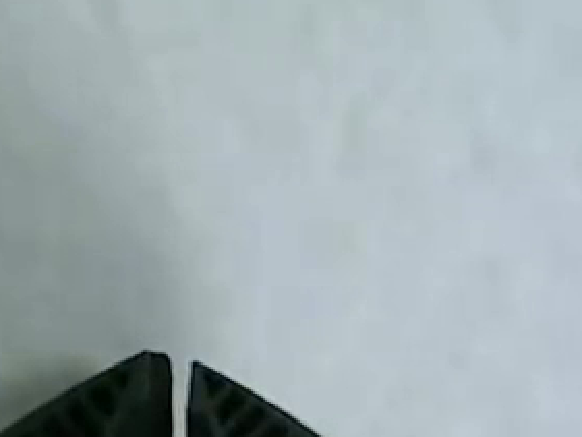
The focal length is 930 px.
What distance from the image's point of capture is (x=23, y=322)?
13.1 cm

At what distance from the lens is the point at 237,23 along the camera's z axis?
139 mm

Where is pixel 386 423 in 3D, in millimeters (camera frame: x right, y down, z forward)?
(15, 31, 144)

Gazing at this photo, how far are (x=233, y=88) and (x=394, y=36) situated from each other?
0.026m

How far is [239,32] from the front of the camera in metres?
0.139

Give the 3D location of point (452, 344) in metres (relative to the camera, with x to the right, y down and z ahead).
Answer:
(0.025, 0.020, 0.146)

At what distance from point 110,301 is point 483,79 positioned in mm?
66

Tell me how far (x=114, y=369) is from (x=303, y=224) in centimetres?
3.6

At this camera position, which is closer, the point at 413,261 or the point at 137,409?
the point at 137,409

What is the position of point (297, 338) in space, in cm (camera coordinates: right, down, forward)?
(0.1, 1.8, 14.0)

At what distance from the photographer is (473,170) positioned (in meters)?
0.147

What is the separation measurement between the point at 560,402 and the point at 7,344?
8.6cm

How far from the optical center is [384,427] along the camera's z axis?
14.4 cm

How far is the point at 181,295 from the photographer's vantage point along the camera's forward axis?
135mm

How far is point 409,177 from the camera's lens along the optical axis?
14.4cm

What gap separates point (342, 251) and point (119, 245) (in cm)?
3.4

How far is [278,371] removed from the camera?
0.139 metres

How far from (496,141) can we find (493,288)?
0.023 m

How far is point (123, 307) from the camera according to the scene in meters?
0.134

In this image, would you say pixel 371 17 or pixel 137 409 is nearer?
pixel 137 409
